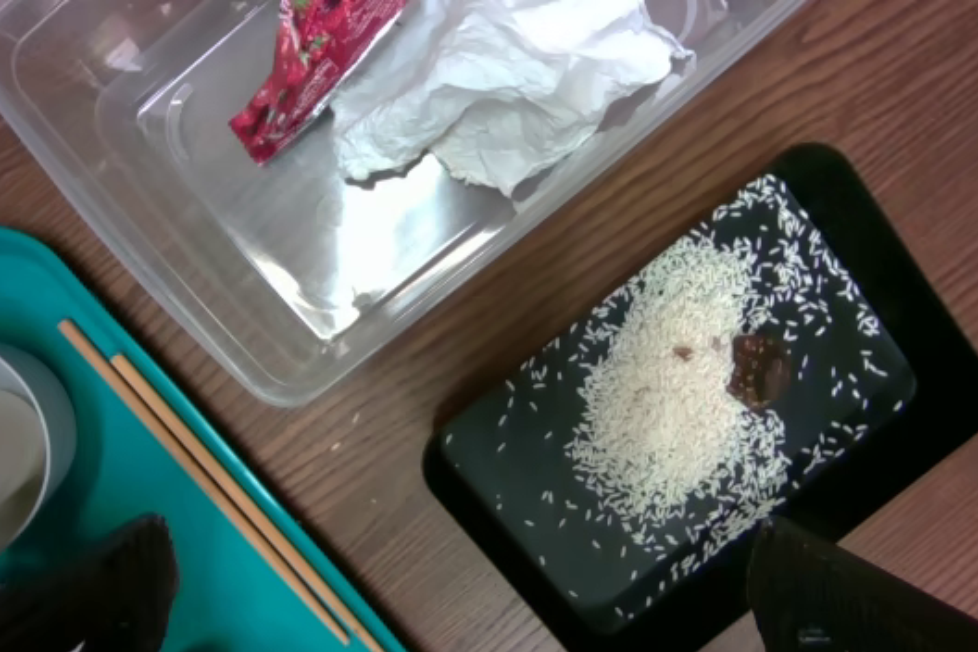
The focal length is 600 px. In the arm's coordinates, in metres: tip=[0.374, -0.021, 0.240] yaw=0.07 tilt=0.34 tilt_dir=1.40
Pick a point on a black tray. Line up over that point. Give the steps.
Black tray: pixel (865, 478)
Spot straight below the gripper: (425, 348)
Gap right in the picture: about 0.257 m
Gap up in the picture: about -0.077 m
Picture right, in the arm's axes = (cos(yaw), sin(yaw)) = (cos(0.07), sin(0.07)) = (0.998, 0.070)
Picture up, in the arm's axes = (-sin(yaw), cos(yaw)) = (-0.070, 0.998)
Move = gap right * picture right + gap up * picture up = 0.257 * (0.998, 0.070) + (-0.077) * (-0.070, 0.998) = (0.262, -0.059) m
New position = tip + move = (0.374, -0.021) + (0.262, -0.059) = (0.636, -0.080) m
Distance to move = sqrt(0.262^2 + (-0.059)^2) = 0.269 m
Lined up already (within 0.02 m)? 0.269 >= 0.02, so no
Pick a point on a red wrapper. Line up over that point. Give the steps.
Red wrapper: pixel (282, 112)
Spot straight below the gripper: (425, 348)
Gap right in the picture: about -0.071 m
Gap up in the picture: about 0.121 m
Picture right, in the arm's axes = (cos(yaw), sin(yaw)) = (cos(0.07), sin(0.07)) = (0.998, 0.070)
Picture up, in the arm's axes = (-sin(yaw), cos(yaw)) = (-0.070, 0.998)
Move = gap right * picture right + gap up * picture up = -0.071 * (0.998, 0.070) + 0.121 * (-0.070, 0.998) = (-0.079, 0.116) m
New position = tip + move = (0.374, -0.021) + (-0.079, 0.116) = (0.295, 0.095) m
Distance to move = sqrt((-0.079)^2 + 0.116^2) = 0.140 m
Lined up already (within 0.02 m)? 0.140 >= 0.02, so no
